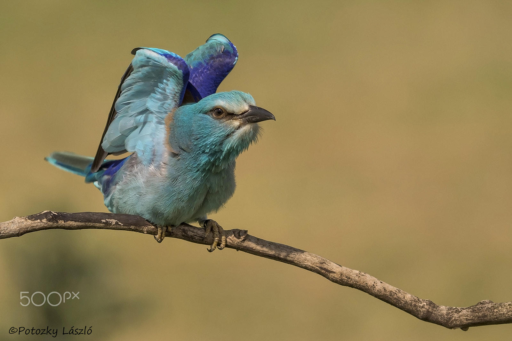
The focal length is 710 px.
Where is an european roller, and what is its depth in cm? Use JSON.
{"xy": [172, 138], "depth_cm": 67.7}
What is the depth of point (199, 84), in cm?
77.9
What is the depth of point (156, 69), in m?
0.68
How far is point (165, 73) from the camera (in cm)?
67.8
